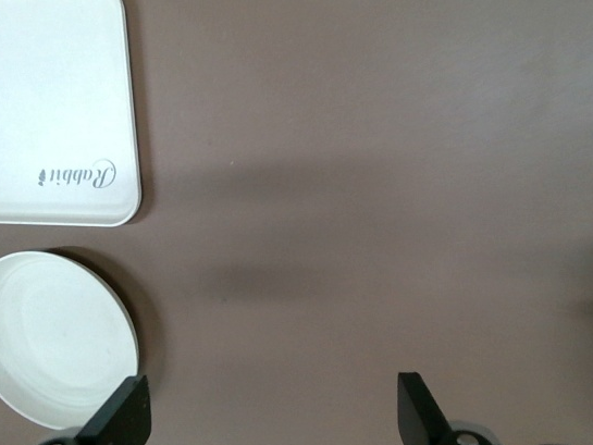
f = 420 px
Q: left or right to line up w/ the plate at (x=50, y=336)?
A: Left.
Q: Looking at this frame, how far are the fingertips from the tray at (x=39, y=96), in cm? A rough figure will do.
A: 37 centimetres.
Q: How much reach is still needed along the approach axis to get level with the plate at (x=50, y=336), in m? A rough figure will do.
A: 0.28 metres.
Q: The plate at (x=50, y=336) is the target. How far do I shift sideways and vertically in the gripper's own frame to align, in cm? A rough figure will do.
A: Left: 26 centimetres / down: 9 centimetres.
